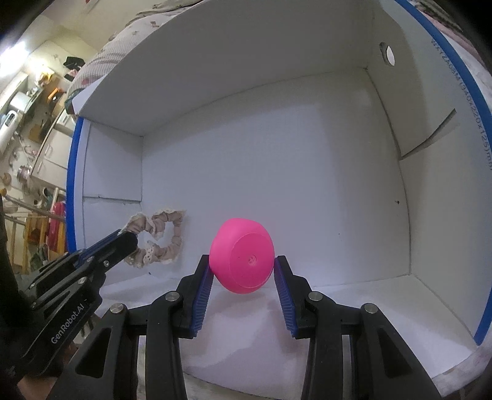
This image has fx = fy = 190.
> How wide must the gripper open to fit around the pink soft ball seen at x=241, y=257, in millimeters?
40
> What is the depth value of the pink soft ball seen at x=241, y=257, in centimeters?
10.6
